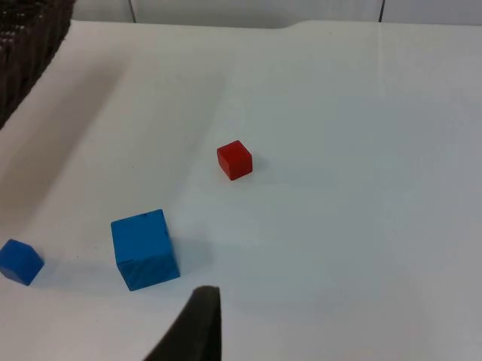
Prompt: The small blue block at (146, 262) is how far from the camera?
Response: 40.4cm

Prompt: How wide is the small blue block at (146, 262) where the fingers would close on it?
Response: 4.8cm

